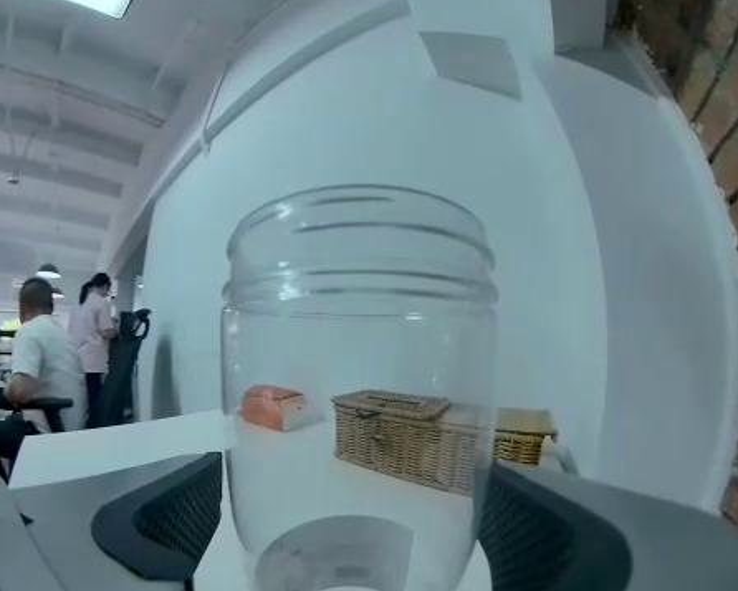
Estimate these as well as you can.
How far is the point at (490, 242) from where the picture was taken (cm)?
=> 43.4 centimetres
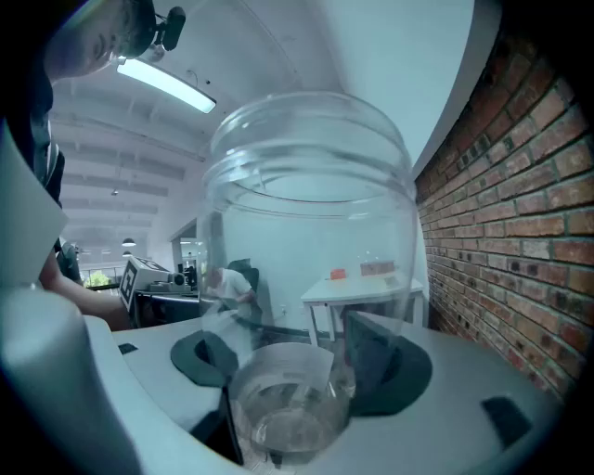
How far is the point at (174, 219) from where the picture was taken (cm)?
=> 315.1 centimetres
